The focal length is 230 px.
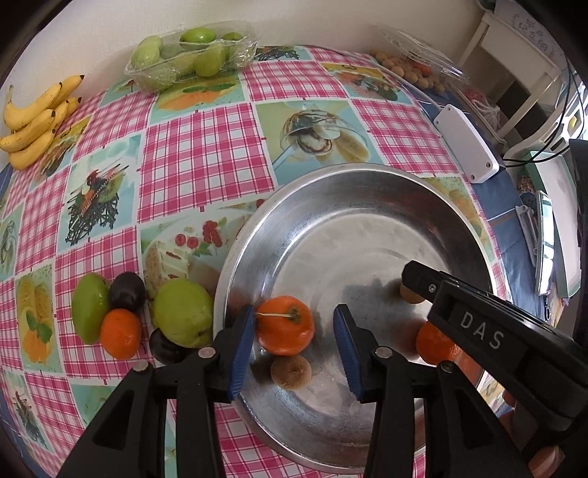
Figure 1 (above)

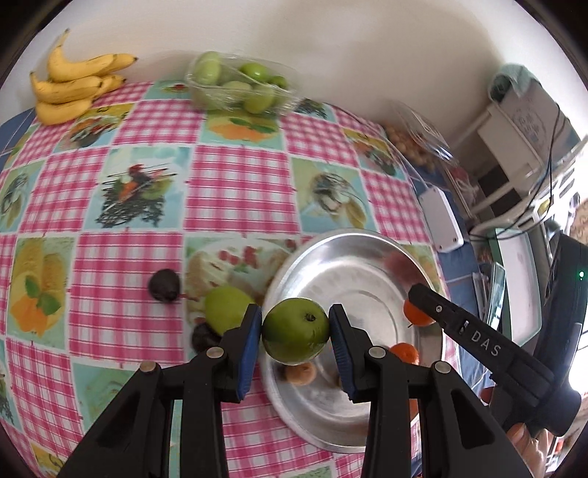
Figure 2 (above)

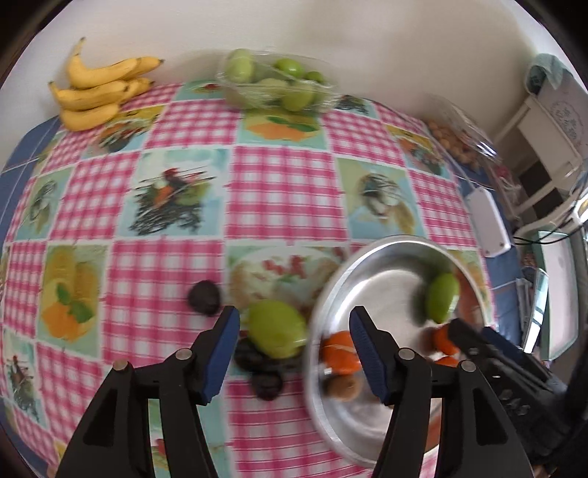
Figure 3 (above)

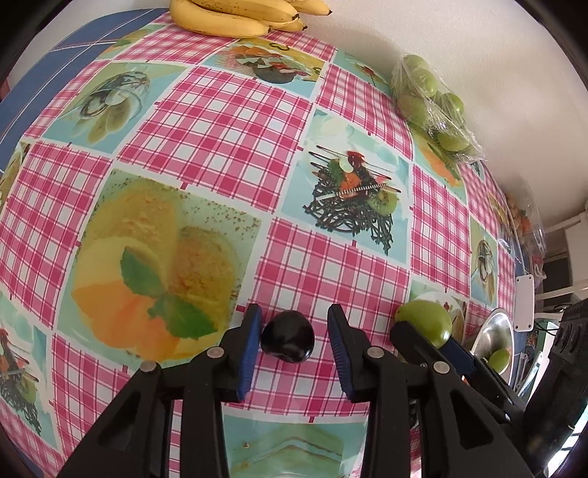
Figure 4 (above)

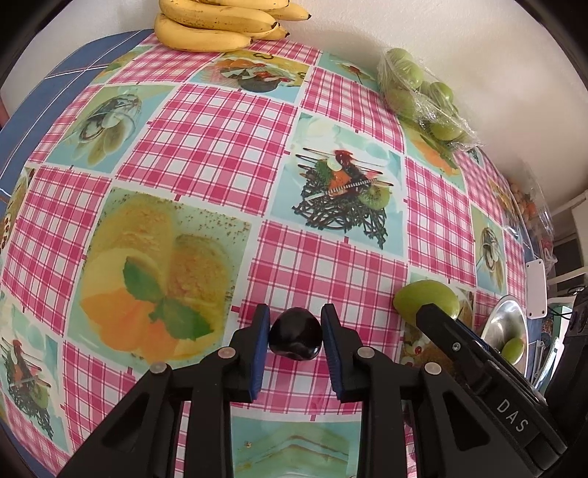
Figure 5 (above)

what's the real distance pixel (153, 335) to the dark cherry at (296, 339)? About 88 mm.
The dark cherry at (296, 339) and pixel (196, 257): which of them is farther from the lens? Pixel (196, 257) is the farther one.
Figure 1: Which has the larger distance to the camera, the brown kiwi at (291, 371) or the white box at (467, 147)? The white box is the more distant one.
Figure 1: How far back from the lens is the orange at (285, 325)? Roughly 121 mm.
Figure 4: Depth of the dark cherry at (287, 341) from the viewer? It's roughly 109 mm from the lens.
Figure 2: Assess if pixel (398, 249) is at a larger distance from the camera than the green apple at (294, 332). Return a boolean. True
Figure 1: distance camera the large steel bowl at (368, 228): Around 181 mm.
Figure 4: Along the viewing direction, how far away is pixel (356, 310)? Around 152 mm.
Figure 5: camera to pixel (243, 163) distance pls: 158 mm.
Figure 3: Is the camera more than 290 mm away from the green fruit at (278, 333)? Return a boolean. False
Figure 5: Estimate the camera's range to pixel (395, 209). I'd say 188 mm.
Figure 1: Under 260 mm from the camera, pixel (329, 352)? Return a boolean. True
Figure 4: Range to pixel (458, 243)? 219 mm, roughly.
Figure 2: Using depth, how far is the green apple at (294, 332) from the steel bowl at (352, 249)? 168 mm
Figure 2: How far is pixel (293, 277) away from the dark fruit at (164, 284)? roughly 112 mm
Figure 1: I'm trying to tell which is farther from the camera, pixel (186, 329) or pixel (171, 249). My answer is pixel (171, 249).
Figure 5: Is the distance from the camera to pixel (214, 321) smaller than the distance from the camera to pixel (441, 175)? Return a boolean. True
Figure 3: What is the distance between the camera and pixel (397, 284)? Around 221 mm.
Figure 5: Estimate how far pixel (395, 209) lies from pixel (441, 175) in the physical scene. approx 119 mm
